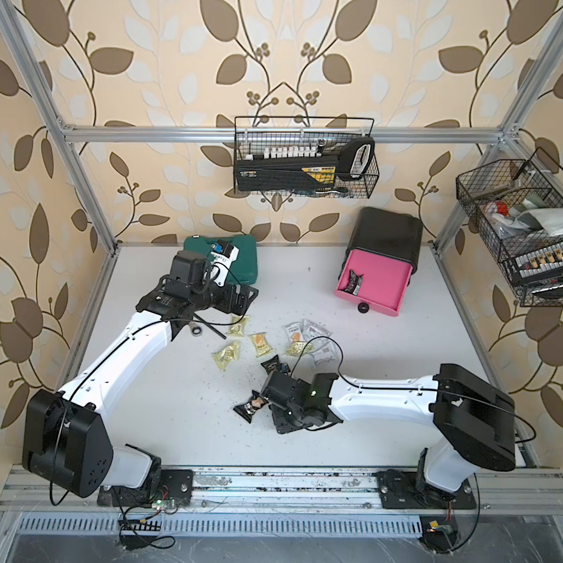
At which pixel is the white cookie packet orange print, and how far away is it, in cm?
(294, 330), 99.3 cm
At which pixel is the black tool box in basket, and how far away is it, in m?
(276, 169), 0.834 m
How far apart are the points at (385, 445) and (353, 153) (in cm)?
71.1
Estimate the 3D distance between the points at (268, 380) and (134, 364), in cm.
28.1
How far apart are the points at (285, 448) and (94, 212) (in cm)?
92.4
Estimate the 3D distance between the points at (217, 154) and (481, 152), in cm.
75.6
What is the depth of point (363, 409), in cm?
55.0
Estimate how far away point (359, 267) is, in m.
0.986
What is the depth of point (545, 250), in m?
0.706
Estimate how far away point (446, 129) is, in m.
0.926
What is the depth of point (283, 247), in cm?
124.8
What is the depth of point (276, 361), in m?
0.942
